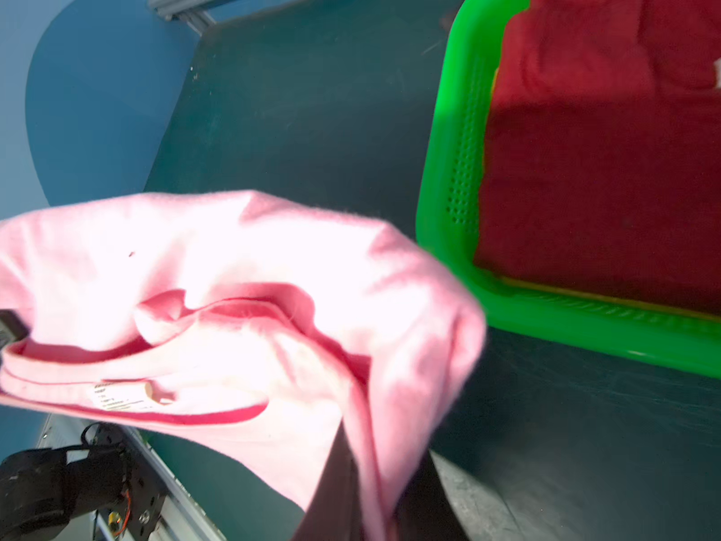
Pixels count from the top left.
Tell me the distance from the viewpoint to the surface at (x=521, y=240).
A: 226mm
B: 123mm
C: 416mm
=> A
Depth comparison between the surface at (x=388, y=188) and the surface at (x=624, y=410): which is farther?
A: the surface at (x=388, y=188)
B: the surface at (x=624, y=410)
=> A
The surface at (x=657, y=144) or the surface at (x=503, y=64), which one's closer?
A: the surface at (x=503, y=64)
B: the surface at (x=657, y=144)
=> B
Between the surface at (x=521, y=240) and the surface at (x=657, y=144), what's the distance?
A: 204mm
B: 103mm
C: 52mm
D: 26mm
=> B
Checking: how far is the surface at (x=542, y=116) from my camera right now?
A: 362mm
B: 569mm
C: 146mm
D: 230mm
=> D
